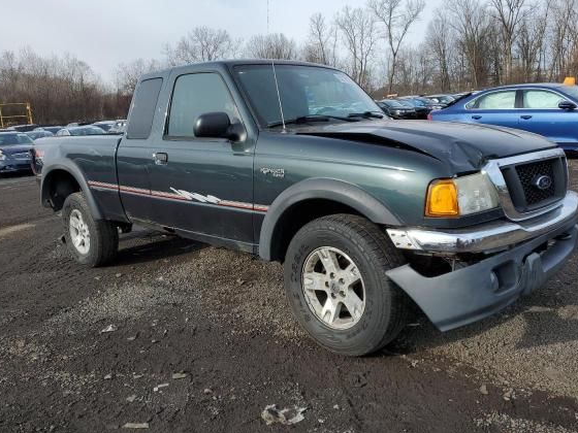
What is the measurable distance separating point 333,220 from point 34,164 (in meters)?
4.89

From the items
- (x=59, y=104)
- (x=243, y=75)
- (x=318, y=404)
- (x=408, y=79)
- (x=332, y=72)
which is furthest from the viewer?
(x=408, y=79)

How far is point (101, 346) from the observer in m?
3.59

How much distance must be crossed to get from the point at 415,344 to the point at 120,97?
54.1m

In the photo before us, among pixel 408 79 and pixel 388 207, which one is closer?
pixel 388 207

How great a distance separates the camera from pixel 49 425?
2.70 metres

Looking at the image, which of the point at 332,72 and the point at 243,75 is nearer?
the point at 243,75

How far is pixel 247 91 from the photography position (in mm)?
3728

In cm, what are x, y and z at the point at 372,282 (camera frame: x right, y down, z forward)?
(47, 38, 287)

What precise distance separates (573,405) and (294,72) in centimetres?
301

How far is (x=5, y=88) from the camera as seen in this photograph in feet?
171

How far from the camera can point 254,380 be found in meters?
2.99

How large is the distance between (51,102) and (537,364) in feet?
178

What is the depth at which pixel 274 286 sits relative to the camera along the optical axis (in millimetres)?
4510

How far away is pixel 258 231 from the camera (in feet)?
11.8

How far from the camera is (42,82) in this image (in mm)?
55275

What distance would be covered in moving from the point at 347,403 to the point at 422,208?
3.68ft

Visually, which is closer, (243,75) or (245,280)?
(243,75)

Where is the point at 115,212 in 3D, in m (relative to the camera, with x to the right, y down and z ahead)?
(-1.70, -0.04, 4.98)

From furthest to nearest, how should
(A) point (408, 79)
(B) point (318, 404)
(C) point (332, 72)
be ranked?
(A) point (408, 79) > (C) point (332, 72) > (B) point (318, 404)

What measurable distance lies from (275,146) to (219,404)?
1.65m

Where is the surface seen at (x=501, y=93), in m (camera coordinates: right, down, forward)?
(4.52, -2.63, 10.58)

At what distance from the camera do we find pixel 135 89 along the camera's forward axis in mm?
4847
